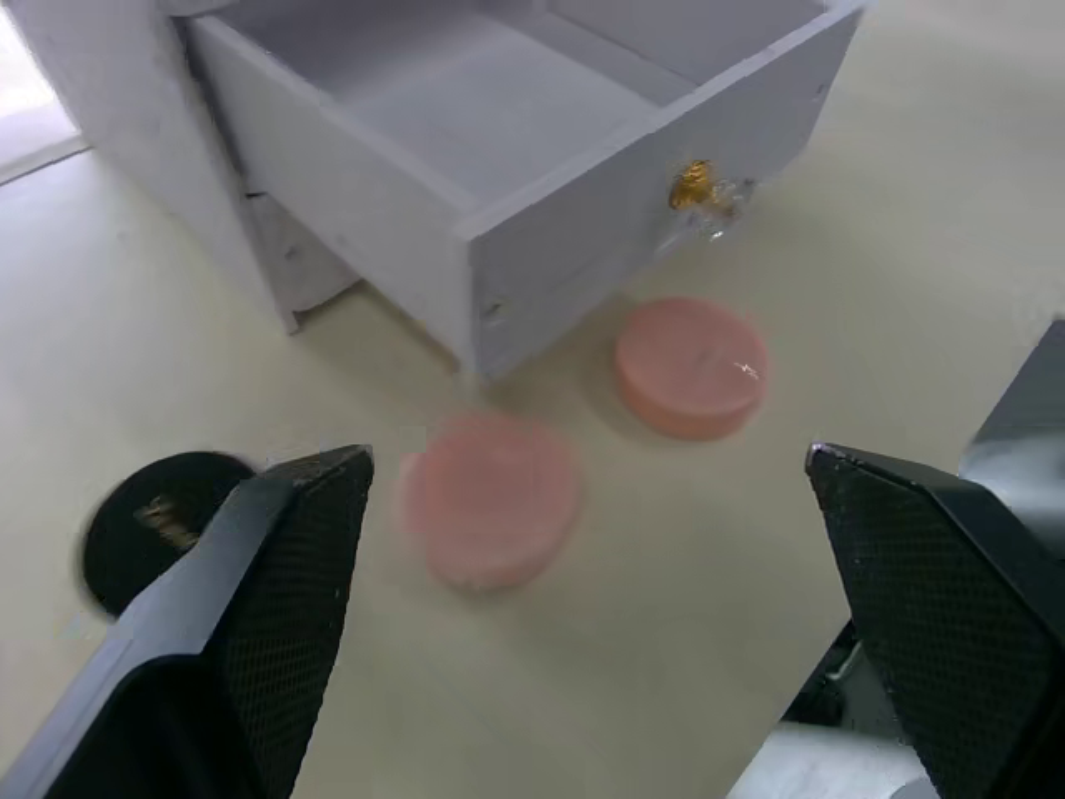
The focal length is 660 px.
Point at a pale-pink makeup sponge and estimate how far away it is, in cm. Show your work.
Location: (689, 358)
Edges: (616, 369), (766, 369)
Span in the image = 766 - 616 = 150 px
Actual span ≈ 5.5 cm
Distance from the camera = focal length * actual span / span in the image = 660 * 5.5 / 150 = 24.2 cm
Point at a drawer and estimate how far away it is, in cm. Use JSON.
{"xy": [426, 120], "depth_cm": 21.2}
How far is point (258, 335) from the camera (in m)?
0.25
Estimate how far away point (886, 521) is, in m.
0.08
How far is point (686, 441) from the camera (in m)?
0.22
